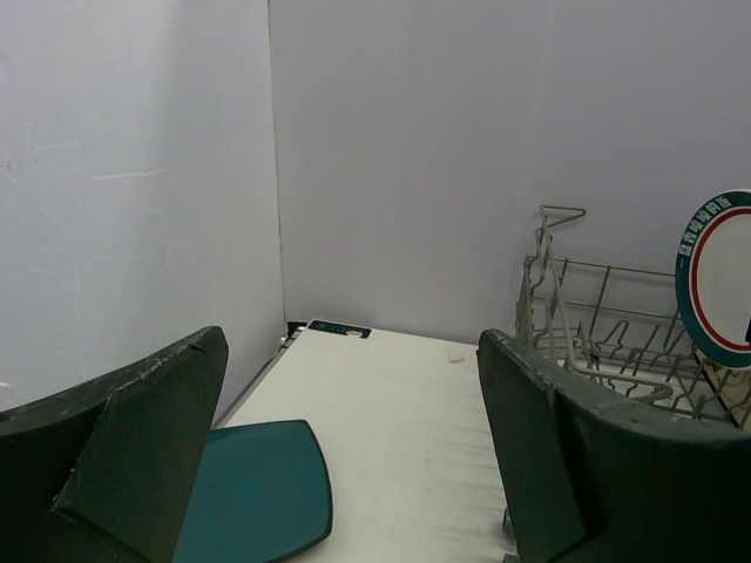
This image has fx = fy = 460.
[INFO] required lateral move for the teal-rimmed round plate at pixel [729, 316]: right
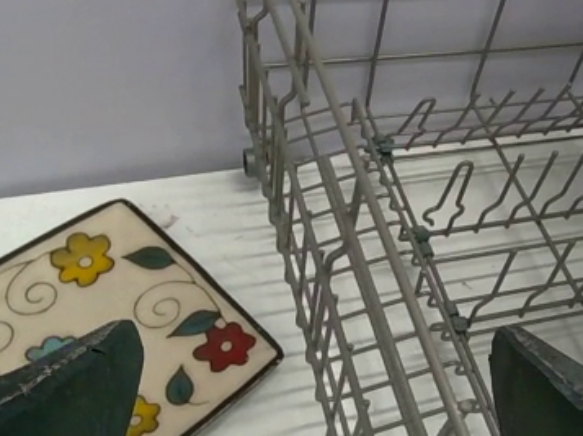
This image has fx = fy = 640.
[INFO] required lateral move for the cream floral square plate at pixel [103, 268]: left
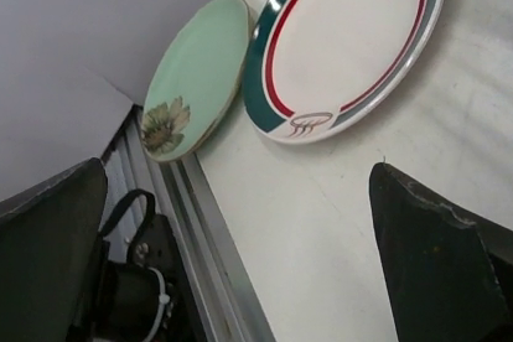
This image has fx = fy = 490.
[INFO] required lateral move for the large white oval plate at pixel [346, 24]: right
